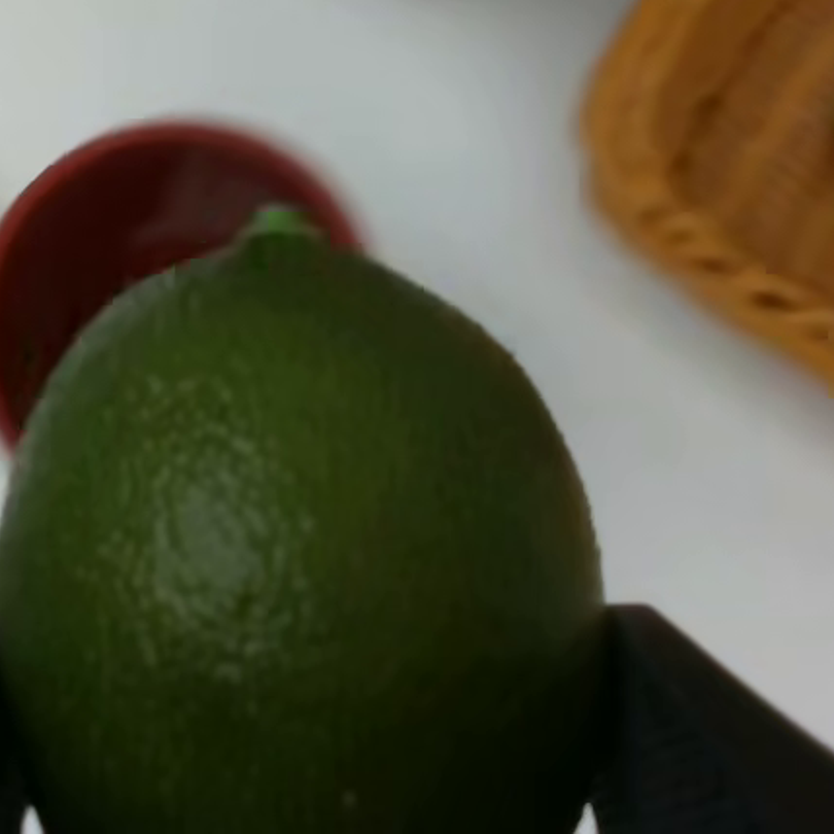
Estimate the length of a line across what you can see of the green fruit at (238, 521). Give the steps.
Physical size ≈ 5.2 cm
Endpoints: (2, 521), (590, 521)
Size in the image = 590 - 2 = 588 px
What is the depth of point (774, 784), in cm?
8.3
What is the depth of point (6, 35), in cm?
33.9
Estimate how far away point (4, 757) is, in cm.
10.7
